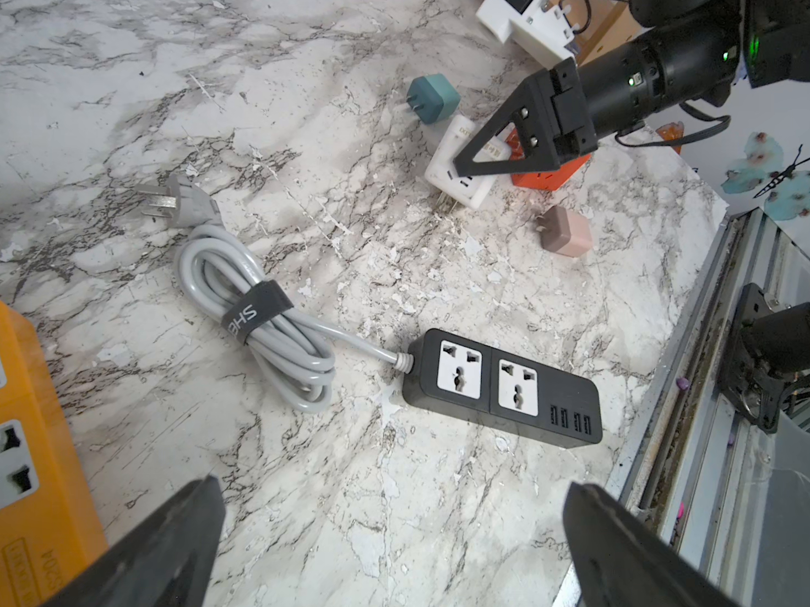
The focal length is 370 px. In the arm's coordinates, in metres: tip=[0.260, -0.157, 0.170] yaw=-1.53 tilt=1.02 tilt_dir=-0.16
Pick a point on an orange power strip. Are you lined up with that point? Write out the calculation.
Orange power strip: at (3, 525)
Going straight down, the gripper lands at: (310, 507)
Offset right in the picture ≈ -0.136 m
Offset up in the picture ≈ -0.007 m
Picture right, in the arm's axes = (cos(yaw), sin(yaw)) = (cos(-1.53), sin(-1.53)) = (0.041, -0.999)
Picture up, in the arm's axes = (-sin(yaw), cos(yaw)) = (0.999, 0.041)
Move = offset right · picture right + offset up · picture up = -0.136 · (0.041, -0.999) + (-0.007) · (0.999, 0.041) = (-0.013, 0.136) m
Target = tip + move = (0.260, -0.157) + (-0.013, 0.136) = (0.247, -0.021) m
Length of the move = √((-0.013)² + 0.136²) = 0.137 m
Lined up (within 0.02 m)? 0.137 ≥ 0.02, so no
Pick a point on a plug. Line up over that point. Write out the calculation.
Plug: at (179, 202)
Going straight down, the gripper lands at: (310, 507)
Offset right in the picture ≈ -0.110 m
Offset up in the picture ≈ 0.169 m
Picture right, in the arm's axes = (cos(yaw), sin(yaw)) = (cos(-1.53), sin(-1.53)) = (0.041, -0.999)
Picture up, in the arm's axes = (-sin(yaw), cos(yaw)) = (0.999, 0.041)
Move = offset right · picture right + offset up · picture up = -0.110 · (0.041, -0.999) + 0.169 · (0.999, 0.041) = (0.164, 0.117) m
Target = tip + move = (0.260, -0.157) + (0.164, 0.117) = (0.424, -0.040) m
Length of the move = √(0.164² + 0.117²) = 0.201 m
Lined up already (within 0.02 m)? 0.201 ≥ 0.02, so no
